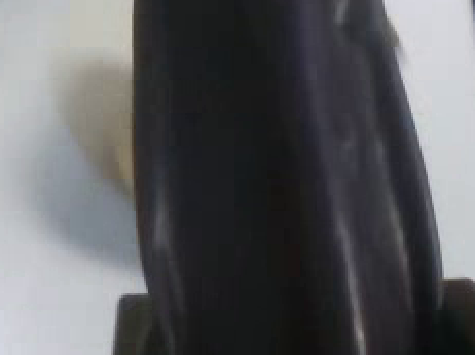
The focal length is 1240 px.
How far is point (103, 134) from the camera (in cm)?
38.4
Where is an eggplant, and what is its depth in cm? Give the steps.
Pixel: (286, 222)
Opposite edges: (135, 116), (401, 85)
Span in the image = √((401 - 135)² + (116 - 85)²) = 268 px
Actual span ≈ 3.6 cm
Distance = focal length × actual span / span in the image = 1240 × 3.6 / 268 = 16.7 cm
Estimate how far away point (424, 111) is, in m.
0.45
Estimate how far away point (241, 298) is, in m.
0.16
